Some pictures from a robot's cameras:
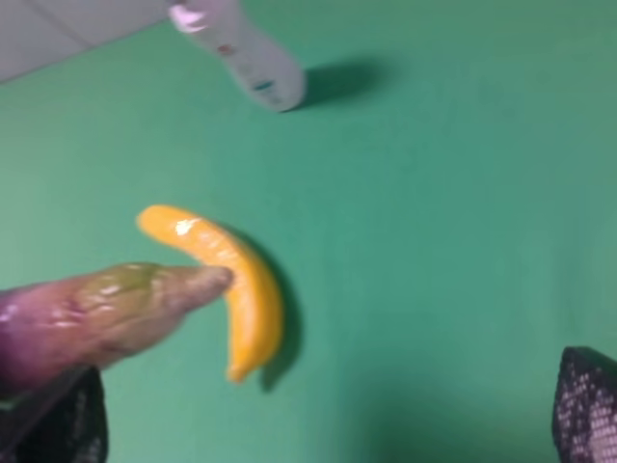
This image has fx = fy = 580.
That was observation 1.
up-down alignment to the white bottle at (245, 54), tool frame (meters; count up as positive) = +0.03
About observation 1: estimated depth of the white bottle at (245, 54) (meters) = 0.44
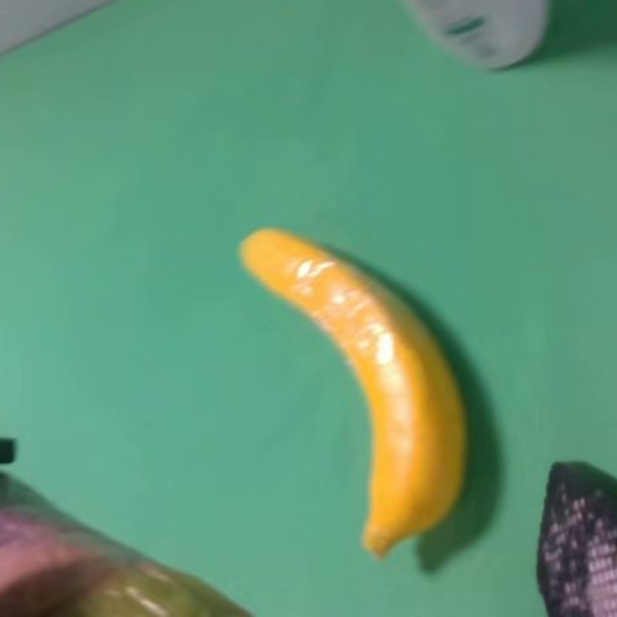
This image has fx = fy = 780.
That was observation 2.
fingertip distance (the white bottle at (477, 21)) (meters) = 0.30
